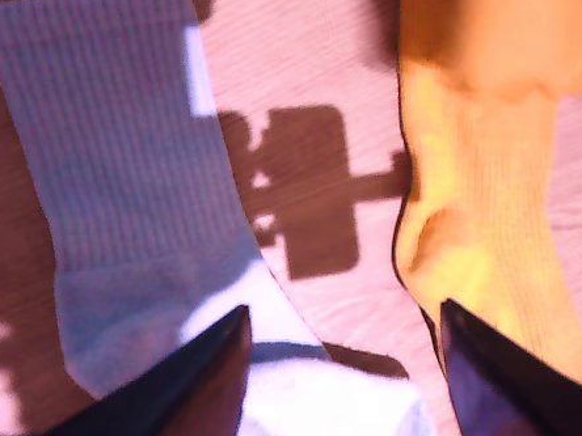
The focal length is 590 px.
1. Give me the depth of the point at (376, 399).
1) 0.232 meters
2) 0.109 meters
1) 0.232 meters
2. Estimate the distance between the camera and the point at (254, 181).
1) 0.447 meters
2) 0.124 meters
3) 0.849 meters
4) 0.236 meters
4) 0.236 meters
3. From this vantage point, how far off is the point at (262, 160)?
1) 0.236 meters
2) 0.338 meters
1) 0.236 meters
4. Estimate depth: the point at (118, 295).
1) 0.091 meters
2) 0.059 meters
3) 0.220 meters
4) 0.142 meters
3) 0.220 meters
5. Let me check the distance from the point at (376, 399) to the point at (254, 181).
1) 0.047 meters
2) 0.098 meters
2) 0.098 meters
6. Camera-to-point at (223, 280) range?
1) 0.438 meters
2) 0.229 meters
2) 0.229 meters
